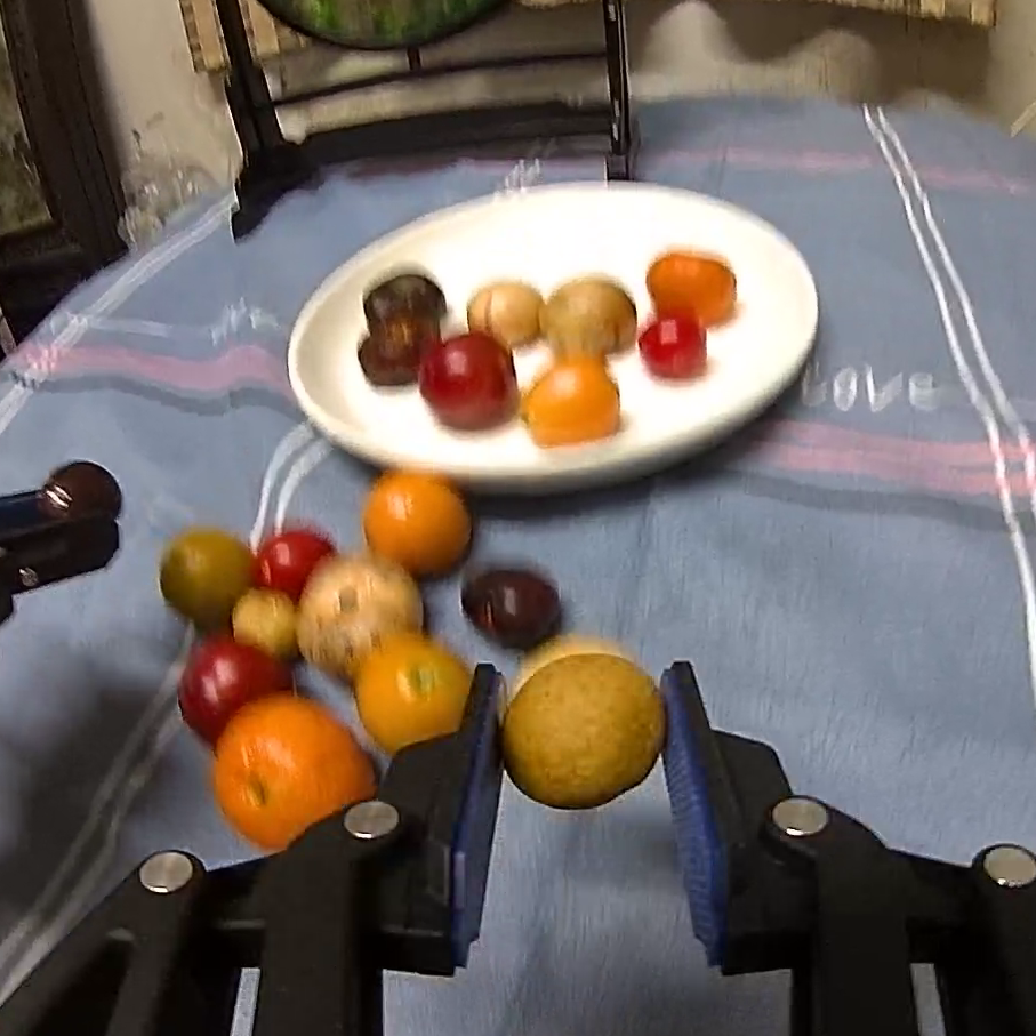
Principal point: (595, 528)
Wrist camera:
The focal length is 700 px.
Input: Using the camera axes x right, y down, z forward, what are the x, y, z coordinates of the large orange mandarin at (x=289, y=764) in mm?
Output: (-78, 67, 163)
